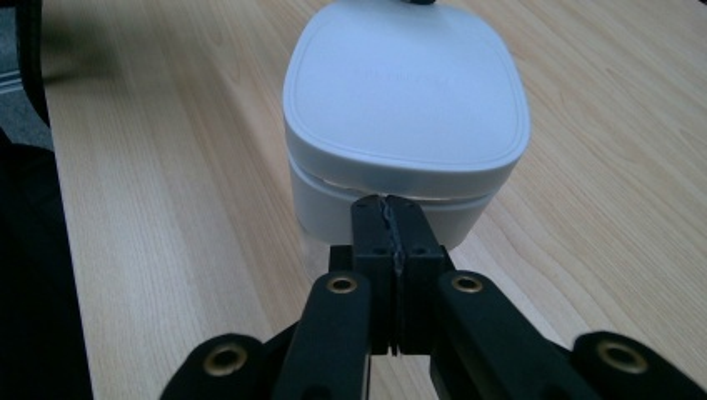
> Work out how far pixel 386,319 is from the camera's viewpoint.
0.079 m, roughly.
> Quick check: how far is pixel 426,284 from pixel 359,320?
Estimated: 0.021 m.
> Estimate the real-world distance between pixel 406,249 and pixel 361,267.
approx 0.011 m
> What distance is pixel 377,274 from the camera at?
Pixel 377,274 sits about 0.078 m away.
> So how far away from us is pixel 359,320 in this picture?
Pixel 359,320 sits about 0.061 m away.
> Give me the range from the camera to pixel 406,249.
The depth is 0.079 m.
